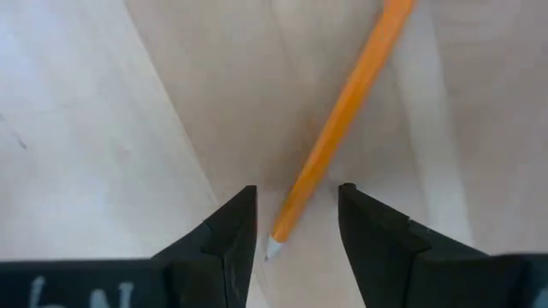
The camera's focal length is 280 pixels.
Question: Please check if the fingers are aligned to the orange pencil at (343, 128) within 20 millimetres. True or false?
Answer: False

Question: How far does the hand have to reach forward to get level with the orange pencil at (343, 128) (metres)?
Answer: Approx. 0.005 metres

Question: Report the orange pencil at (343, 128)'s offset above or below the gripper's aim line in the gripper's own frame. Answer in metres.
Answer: 0.028 metres up

